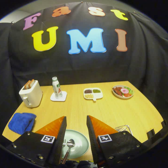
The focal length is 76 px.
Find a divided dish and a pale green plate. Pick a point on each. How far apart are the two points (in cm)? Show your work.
Divided dish: pixel (92, 93), depth ≈ 63.9 cm
Pale green plate: pixel (79, 142), depth ≈ 26.1 cm
Difference in the image plane ≈ 25.4 cm
Depth difference = 63.9 - 26.1 = 37.8 cm
Straight-line distance = √(difference in the image plane² + depth difference²) = √(25.4² + 37.8²) = 45.5 cm
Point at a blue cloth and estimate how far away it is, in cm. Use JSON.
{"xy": [22, 122], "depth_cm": 29.5}
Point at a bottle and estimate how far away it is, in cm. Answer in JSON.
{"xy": [57, 88], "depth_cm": 54.0}
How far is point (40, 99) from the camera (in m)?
0.56
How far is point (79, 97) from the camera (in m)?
0.62
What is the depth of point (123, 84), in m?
0.79
